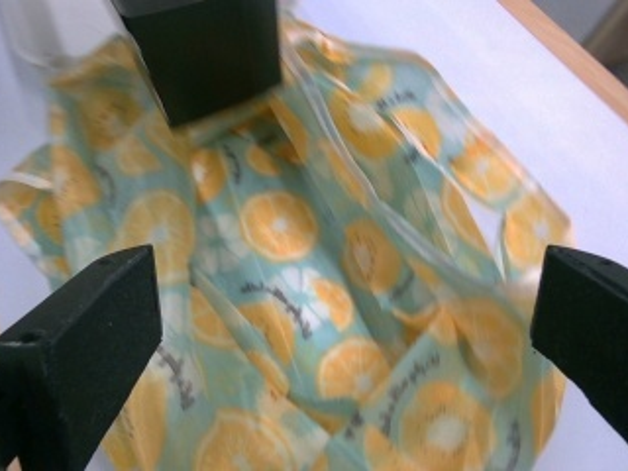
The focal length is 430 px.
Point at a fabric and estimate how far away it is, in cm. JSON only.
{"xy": [348, 222], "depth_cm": 25.9}
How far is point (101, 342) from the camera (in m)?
0.07
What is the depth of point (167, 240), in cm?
19.3
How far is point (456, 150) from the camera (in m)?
0.27
